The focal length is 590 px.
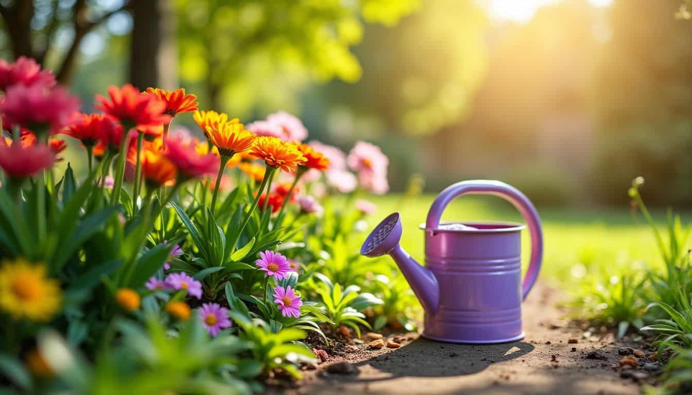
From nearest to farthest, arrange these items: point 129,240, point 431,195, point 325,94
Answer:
1. point 129,240
2. point 431,195
3. point 325,94

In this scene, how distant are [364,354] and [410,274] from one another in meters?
0.41

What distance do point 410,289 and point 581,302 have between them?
1139 mm

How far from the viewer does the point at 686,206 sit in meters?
11.6

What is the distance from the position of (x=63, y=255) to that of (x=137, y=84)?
13.6ft

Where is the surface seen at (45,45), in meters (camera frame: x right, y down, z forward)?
(-3.51, -1.77, 6.87)

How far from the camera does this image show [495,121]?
24875 millimetres

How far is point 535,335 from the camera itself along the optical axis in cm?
305

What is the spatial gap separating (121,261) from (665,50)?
11.0 metres

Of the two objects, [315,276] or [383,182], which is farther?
[383,182]

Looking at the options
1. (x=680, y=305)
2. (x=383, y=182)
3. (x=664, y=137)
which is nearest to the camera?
(x=680, y=305)

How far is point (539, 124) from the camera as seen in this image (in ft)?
77.6

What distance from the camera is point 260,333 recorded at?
2012 mm

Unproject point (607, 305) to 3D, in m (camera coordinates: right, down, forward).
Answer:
(1.44, 0.59, 3.23)

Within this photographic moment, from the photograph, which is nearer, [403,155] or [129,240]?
[129,240]

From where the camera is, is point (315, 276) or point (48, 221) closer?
point (48, 221)

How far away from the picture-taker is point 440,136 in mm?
26047

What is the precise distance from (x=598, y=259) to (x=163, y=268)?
430 centimetres

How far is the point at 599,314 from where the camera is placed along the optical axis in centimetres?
328

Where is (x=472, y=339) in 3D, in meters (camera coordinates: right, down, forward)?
(0.58, 0.65, 2.70)

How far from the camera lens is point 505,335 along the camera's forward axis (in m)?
2.75

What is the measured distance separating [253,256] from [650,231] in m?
7.22

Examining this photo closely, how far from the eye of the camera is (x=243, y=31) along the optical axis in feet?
40.2
